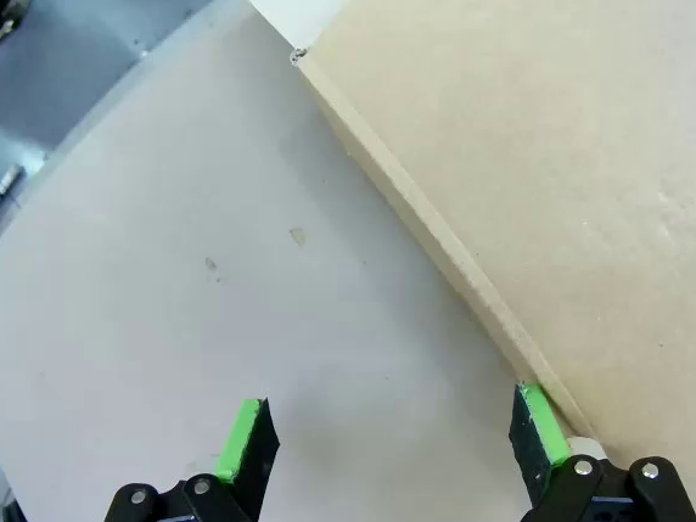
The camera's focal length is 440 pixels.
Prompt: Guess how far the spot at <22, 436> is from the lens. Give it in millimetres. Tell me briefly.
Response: Around 293 mm.

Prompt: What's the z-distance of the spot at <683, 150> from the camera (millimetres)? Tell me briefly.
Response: 94 mm, roughly.

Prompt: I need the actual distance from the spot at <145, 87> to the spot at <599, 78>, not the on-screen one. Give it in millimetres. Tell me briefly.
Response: About 320 mm apart.

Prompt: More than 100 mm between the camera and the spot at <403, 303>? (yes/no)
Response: yes

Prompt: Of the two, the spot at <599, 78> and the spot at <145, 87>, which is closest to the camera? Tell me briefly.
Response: The spot at <599, 78>.

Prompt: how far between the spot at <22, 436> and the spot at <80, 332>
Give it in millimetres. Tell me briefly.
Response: Straight line: 133 mm.

